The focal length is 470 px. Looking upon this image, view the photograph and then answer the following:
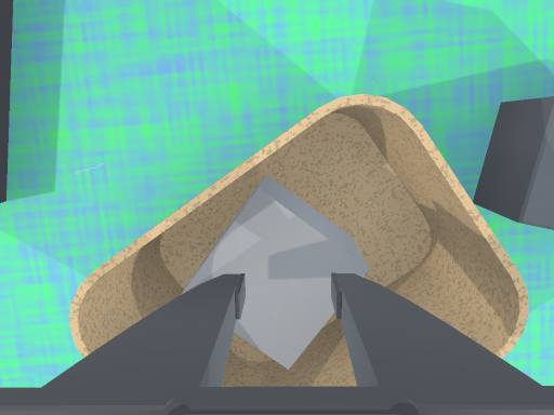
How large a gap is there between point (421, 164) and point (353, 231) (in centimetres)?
7.7

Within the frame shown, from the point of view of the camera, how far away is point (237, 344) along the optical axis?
0.748 ft

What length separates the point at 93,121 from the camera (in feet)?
0.704

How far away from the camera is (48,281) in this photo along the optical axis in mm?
229

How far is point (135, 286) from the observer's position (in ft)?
0.604

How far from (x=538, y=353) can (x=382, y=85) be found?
0.489 ft

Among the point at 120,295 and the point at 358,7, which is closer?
the point at 120,295

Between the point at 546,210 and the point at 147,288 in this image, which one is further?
the point at 147,288

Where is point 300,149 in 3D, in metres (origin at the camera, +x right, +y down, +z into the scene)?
(0.010, -0.026, 0.211)

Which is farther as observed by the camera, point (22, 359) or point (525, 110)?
point (22, 359)

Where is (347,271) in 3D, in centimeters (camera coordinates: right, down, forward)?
(2.5, 2.3, 16.9)

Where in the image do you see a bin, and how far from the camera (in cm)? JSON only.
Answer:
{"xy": [359, 203], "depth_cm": 21.4}

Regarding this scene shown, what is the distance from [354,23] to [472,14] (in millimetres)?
50

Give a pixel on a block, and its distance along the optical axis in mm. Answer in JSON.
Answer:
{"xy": [281, 269], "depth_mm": 170}

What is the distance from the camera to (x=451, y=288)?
179 mm

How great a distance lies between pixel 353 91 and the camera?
8.22 inches

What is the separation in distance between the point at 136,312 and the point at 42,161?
9.4 centimetres

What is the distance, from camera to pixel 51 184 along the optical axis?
220mm

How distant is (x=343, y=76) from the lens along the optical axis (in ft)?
0.681
